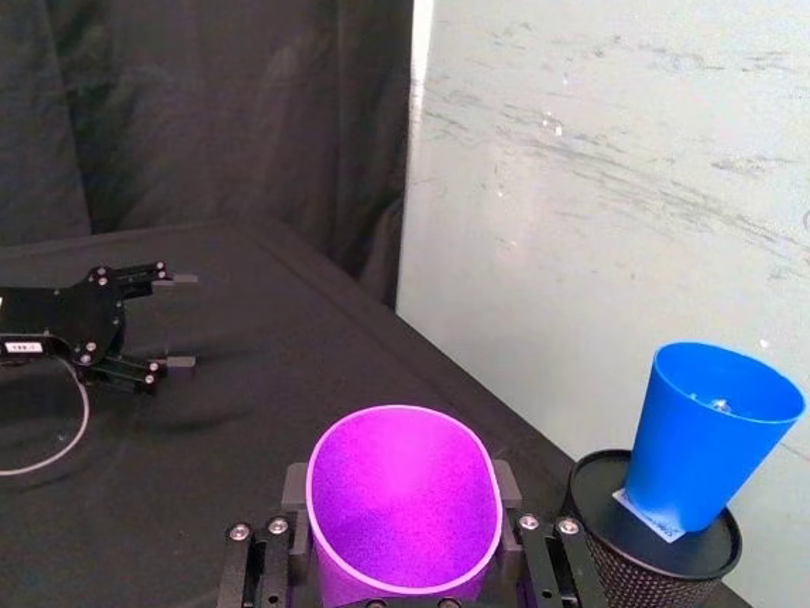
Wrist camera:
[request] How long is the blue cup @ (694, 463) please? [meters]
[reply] 0.092 m or so.
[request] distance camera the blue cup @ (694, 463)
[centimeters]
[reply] I'd estimate 25.6 cm.
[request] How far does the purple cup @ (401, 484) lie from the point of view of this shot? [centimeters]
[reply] Roughly 16.9 cm.
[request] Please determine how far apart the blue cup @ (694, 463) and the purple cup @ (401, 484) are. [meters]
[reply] I get 0.168 m.
